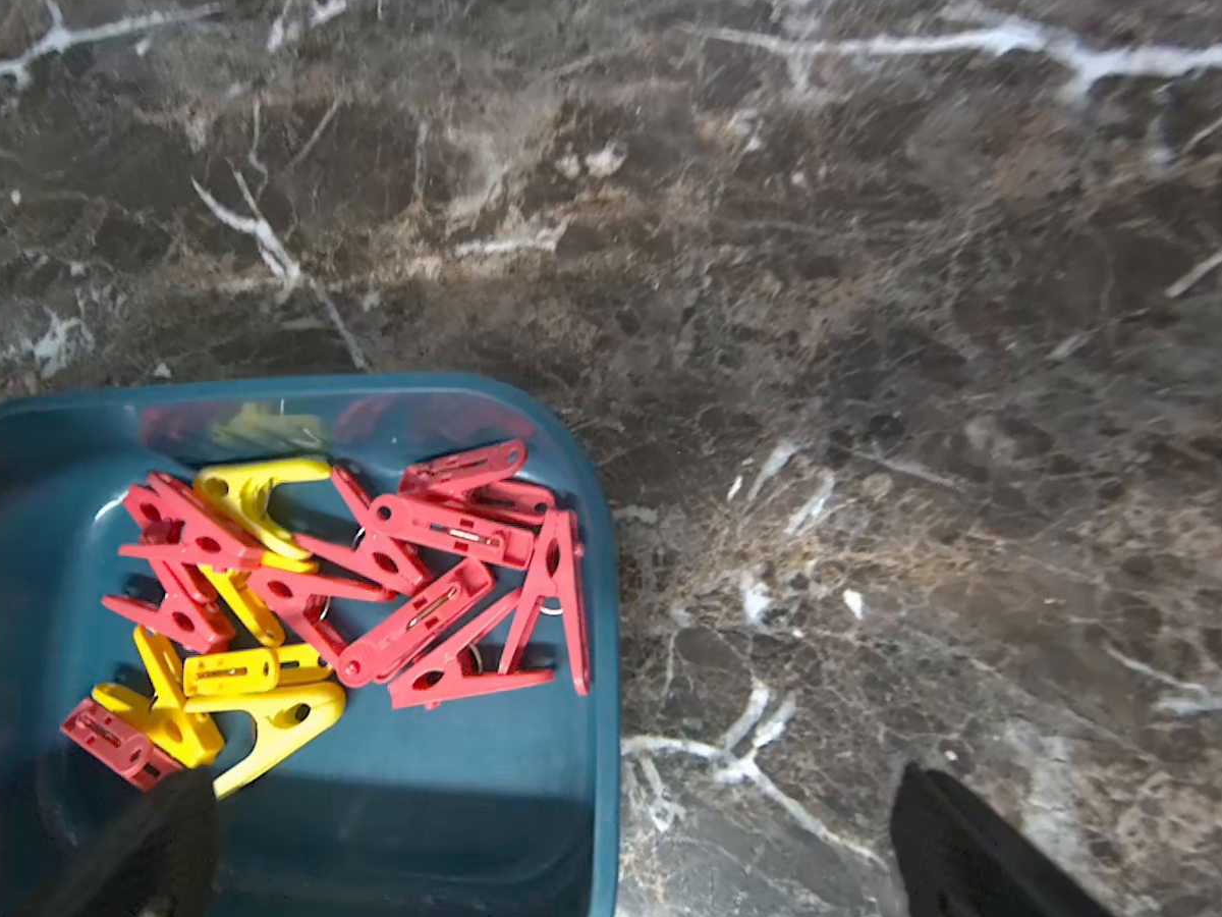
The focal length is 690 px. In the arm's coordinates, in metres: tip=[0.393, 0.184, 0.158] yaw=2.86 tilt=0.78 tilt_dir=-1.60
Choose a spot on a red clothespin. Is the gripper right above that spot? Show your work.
Red clothespin: at (557, 552)
Spot straight below the gripper: (629, 722)
Error right in the image ≈ -0.032 m
Error up in the image ≈ 0.043 m
Image right, in the arm's axes = (cos(yaw), sin(yaw)) = (cos(2.86), sin(2.86)) = (-0.961, 0.278)
Image up, in the arm's axes = (-sin(yaw), cos(yaw)) = (-0.278, -0.961)
Move = error right × image right + error up × image up = -0.032 × (-0.961, 0.278) + 0.043 × (-0.278, -0.961) = (0.019, -0.050) m
Goal = tip + move = (0.393, 0.184) + (0.019, -0.050) = (0.412, 0.134) m
Distance to move = √(0.019² + (-0.050)²) = 0.053 m
Lined up (within 0.02 m)? 0.053 ≥ 0.02, so no
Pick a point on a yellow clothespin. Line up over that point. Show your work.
Yellow clothespin: at (292, 713)
Spot straight below the gripper: (629, 722)
Error right in the image ≈ -0.130 m
Error up in the image ≈ -0.010 m
Image right, in the arm's axes = (cos(yaw), sin(yaw)) = (cos(2.86), sin(2.86)) = (-0.961, 0.278)
Image up, in the arm's axes = (-sin(yaw), cos(yaw)) = (-0.278, -0.961)
Move = error right × image right + error up × image up = -0.130 × (-0.961, 0.278) + (-0.010) × (-0.278, -0.961) = (0.128, -0.027) m
Goal = tip + move = (0.393, 0.184) + (0.128, -0.027) = (0.521, 0.157) m
Distance to move = √(0.128² + (-0.027)²) = 0.131 m
Lined up before the move (within 0.02 m)? 0.131 ≥ 0.02, so no
